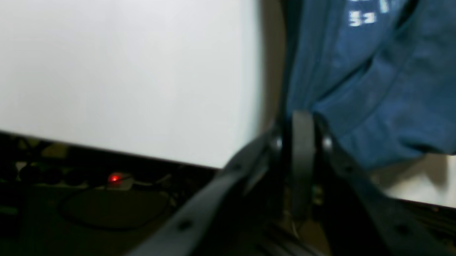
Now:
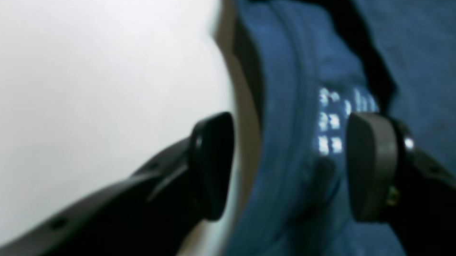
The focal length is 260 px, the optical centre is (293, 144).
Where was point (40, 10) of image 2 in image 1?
out of view
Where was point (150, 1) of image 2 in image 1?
out of view
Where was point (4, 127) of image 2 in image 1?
out of view
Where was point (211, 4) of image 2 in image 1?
out of view
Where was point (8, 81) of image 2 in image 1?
out of view
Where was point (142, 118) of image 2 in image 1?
out of view
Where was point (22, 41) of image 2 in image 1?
out of view
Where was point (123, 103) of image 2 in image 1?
out of view
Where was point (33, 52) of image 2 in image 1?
out of view
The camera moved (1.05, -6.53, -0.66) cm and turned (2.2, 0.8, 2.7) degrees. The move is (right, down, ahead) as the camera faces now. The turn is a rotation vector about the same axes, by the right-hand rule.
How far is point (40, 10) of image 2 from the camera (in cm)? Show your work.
In image 1: out of view, so can't triangulate
Depth ≈ 10.2 cm
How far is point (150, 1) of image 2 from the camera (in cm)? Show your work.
In image 1: out of view, so can't triangulate
Depth ≈ 12.1 cm
